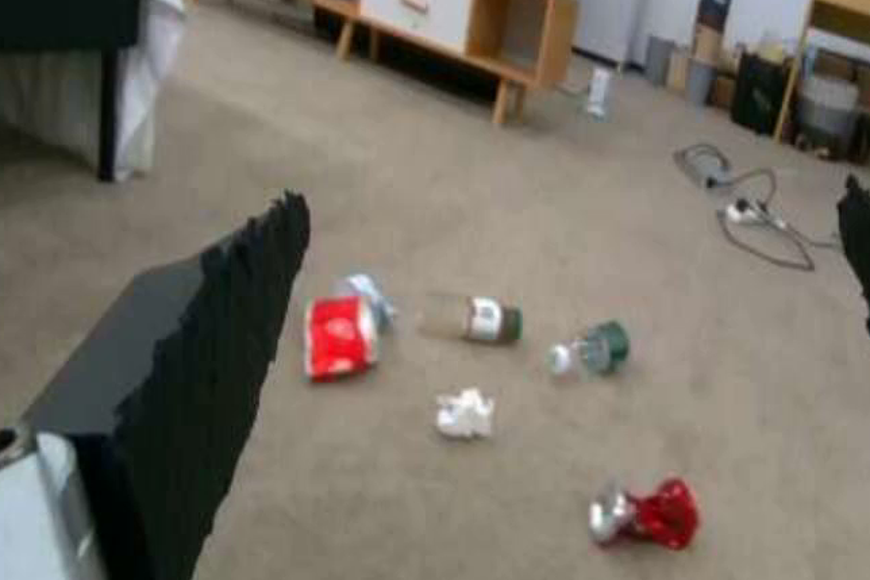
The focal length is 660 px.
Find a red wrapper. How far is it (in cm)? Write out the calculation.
Position in the image: (341, 333)
Edge pixels: (305, 341), (377, 336)
Apparent span = √((377 − 305)² + (341 − 336)²) = 72 px
Actual span ≈ 9.6 cm
Distance from the camera = focal length × actual span / apparent span = 660 × 9.6 / 72 = 88.0 cm
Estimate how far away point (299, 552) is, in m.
0.63
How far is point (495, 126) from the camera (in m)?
2.33
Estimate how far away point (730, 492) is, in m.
0.90
